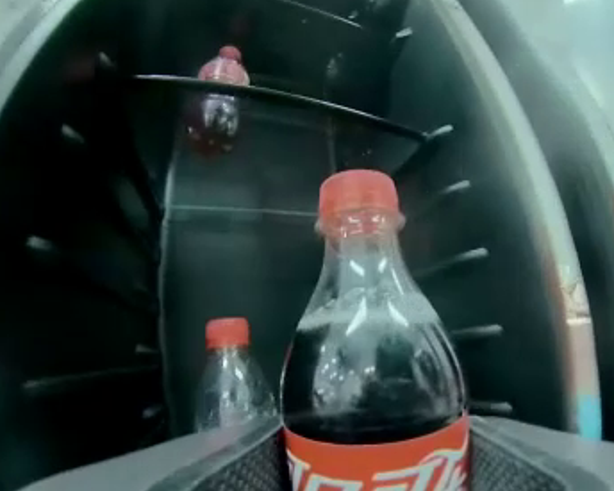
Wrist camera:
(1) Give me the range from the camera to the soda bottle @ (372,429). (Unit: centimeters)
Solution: Approximately 7.1 centimetres.
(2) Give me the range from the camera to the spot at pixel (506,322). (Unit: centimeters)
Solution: Approximately 17.7 centimetres.
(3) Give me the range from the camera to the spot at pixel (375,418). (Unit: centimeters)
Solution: Approximately 7.2 centimetres.
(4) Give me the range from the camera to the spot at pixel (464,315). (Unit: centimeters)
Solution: Approximately 22.1 centimetres.
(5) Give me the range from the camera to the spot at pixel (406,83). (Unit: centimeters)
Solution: Approximately 33.2 centimetres.
